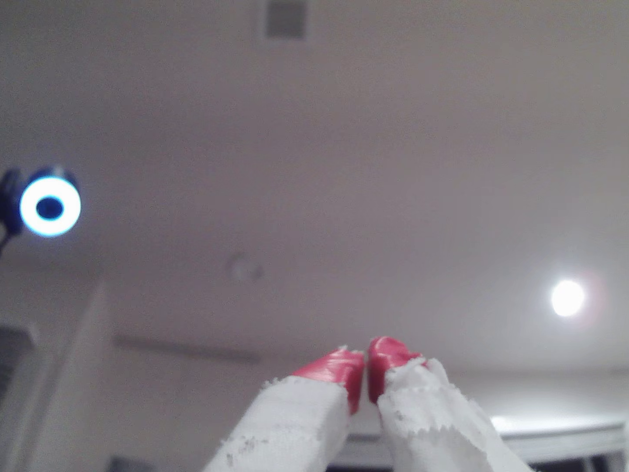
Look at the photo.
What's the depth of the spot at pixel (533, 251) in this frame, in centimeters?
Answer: 166.4
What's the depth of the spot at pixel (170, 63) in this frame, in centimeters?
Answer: 140.8
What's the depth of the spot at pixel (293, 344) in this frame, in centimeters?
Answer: 197.1
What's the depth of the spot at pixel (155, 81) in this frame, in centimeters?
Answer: 144.3
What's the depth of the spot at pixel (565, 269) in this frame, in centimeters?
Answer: 168.8
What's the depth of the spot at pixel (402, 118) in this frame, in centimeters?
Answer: 145.7
